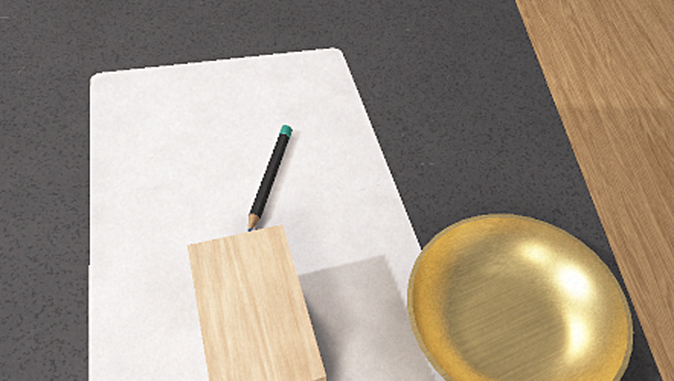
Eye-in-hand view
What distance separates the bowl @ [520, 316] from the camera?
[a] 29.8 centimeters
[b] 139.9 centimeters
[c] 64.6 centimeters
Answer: a
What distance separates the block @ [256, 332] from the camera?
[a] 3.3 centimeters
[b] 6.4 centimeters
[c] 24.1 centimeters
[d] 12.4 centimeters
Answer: c
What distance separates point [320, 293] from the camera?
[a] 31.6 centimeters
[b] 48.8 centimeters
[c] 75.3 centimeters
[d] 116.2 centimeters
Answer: a
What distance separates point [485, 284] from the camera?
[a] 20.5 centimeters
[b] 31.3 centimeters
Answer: b
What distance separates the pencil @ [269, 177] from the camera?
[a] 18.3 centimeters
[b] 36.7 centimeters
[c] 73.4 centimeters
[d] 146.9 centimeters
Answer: b
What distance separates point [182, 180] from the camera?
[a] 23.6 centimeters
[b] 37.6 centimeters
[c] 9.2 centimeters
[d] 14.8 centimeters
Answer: b
